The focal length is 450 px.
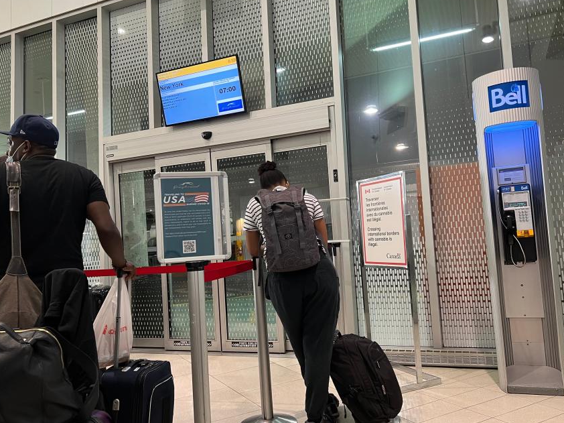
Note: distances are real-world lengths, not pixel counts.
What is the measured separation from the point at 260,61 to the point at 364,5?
1302 millimetres

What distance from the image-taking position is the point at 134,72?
5.94 metres

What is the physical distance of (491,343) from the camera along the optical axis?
4.12 meters

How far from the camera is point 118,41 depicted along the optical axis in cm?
603

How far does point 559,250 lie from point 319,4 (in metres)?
3.50

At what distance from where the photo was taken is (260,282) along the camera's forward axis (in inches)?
110

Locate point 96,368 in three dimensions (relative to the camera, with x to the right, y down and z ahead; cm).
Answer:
(-71, 60, 173)

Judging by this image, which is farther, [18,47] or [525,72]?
[18,47]

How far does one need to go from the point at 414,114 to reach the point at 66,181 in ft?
11.4

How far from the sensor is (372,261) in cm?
392

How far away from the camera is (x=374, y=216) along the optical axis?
3833 mm

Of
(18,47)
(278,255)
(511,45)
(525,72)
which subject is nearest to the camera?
(278,255)

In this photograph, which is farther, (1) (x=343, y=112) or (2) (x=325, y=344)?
(1) (x=343, y=112)

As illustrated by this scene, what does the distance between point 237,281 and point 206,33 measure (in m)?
2.98

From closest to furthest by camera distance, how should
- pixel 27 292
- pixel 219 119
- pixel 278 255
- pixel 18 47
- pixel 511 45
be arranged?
pixel 27 292, pixel 278 255, pixel 511 45, pixel 219 119, pixel 18 47

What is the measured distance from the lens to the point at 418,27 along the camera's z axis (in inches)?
181

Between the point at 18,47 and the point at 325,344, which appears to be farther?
the point at 18,47

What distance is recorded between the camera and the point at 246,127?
508 cm

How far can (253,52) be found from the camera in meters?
5.35

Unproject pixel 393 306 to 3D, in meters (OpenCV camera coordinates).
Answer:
(1.10, 0.93, 4.49)

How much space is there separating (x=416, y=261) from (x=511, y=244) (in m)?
1.02

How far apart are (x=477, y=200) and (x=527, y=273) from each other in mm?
900

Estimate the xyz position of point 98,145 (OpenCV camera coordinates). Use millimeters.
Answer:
(-2457, -877, 6034)
